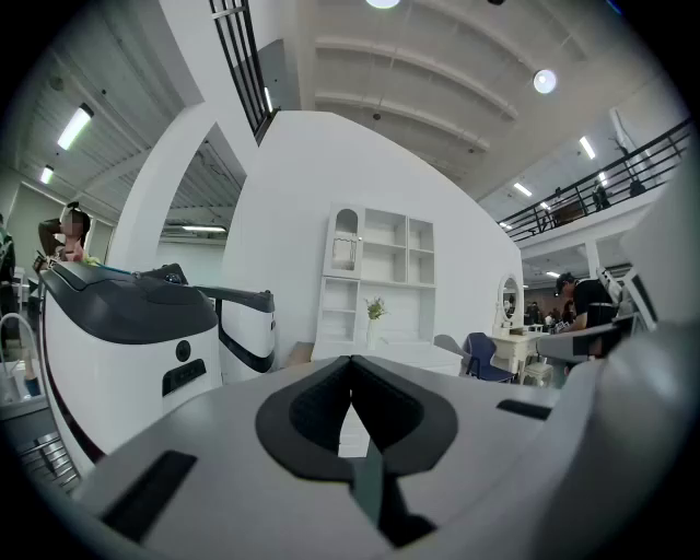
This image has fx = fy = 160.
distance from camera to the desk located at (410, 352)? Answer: 3.5 ft
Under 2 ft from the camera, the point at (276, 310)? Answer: Nope
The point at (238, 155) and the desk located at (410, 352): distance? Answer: 7.9 ft
